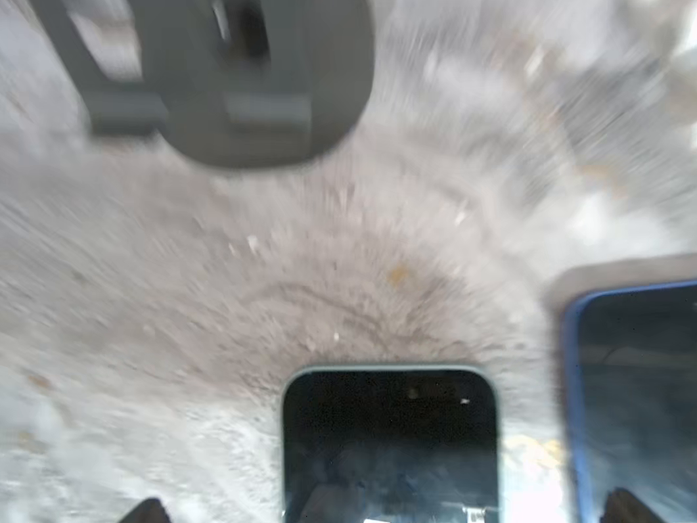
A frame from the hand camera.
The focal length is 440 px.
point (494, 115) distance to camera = 14.7 cm.
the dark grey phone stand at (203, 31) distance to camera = 9.5 cm.
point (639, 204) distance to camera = 14.1 cm.
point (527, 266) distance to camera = 14.5 cm.
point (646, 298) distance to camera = 13.1 cm.
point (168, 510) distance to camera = 15.7 cm.
